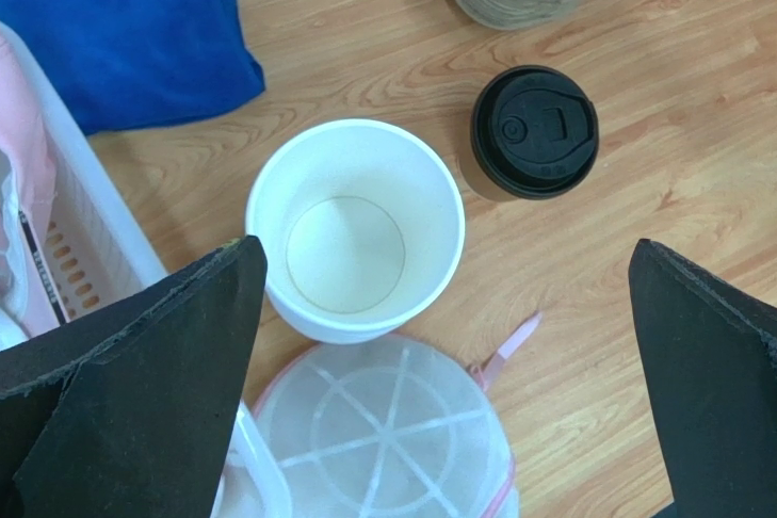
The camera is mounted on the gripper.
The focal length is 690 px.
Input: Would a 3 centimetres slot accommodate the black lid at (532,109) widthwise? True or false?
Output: False.
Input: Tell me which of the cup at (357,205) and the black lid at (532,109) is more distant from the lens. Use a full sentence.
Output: Of the pair the cup at (357,205) and the black lid at (532,109), the one farther out is the black lid.
